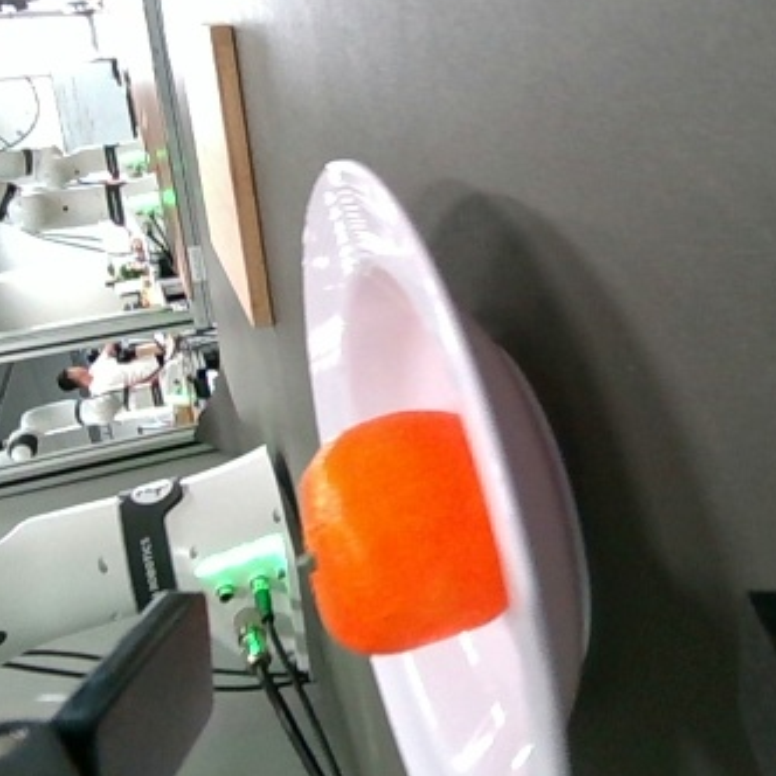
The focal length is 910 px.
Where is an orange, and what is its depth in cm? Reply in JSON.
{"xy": [398, 527], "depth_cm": 22.2}
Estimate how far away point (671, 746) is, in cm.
19.6
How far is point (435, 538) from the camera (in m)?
0.220
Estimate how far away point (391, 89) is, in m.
0.310
